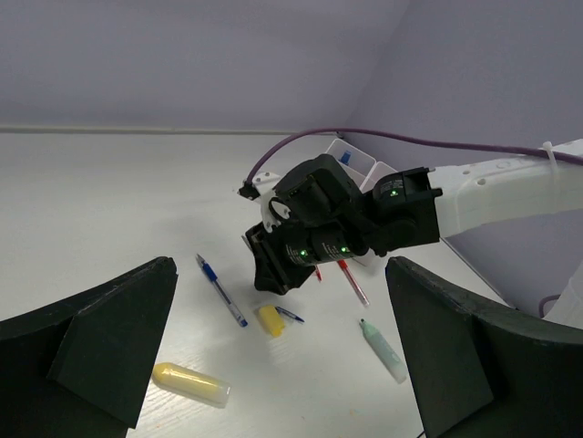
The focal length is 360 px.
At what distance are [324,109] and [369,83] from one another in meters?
0.15

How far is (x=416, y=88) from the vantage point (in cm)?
91.8

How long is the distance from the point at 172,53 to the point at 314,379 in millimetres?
626

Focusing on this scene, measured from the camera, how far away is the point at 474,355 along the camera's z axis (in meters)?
0.08

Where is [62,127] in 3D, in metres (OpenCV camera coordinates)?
(-0.431, -0.180, 0.657)

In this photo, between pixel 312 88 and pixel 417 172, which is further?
pixel 312 88

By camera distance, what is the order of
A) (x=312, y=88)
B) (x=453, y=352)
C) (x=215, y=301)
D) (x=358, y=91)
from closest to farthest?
(x=453, y=352) → (x=215, y=301) → (x=312, y=88) → (x=358, y=91)

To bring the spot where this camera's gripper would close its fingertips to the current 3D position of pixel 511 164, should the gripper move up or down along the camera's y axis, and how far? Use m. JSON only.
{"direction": "up", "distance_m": 0.073}

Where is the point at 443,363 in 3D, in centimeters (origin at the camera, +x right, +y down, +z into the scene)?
(4.1, 3.8, 9.6)

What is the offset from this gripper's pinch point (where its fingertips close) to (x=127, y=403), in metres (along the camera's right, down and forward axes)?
(-0.045, 0.039, -0.041)

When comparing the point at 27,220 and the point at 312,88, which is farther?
the point at 312,88

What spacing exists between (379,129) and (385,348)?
0.68 m

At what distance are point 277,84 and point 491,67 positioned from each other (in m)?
0.48

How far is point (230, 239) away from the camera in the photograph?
596mm

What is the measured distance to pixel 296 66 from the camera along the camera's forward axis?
2.812ft

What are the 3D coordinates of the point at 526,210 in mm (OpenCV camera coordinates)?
(218, -13, 332)

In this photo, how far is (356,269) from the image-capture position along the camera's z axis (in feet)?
2.17

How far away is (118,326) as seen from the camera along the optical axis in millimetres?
103

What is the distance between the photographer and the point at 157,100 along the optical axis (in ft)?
2.39

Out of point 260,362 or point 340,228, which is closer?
point 340,228

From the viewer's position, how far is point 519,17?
28.38 inches

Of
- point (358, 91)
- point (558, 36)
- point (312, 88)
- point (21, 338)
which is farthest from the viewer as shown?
point (358, 91)

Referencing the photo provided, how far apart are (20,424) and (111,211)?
52.6 centimetres

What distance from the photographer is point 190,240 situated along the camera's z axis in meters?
0.56

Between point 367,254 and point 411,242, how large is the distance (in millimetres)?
303

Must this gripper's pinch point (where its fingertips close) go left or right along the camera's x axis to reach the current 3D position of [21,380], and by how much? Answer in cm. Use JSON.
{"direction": "left", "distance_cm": 4.6}

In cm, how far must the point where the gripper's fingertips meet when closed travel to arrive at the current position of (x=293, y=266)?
31.1
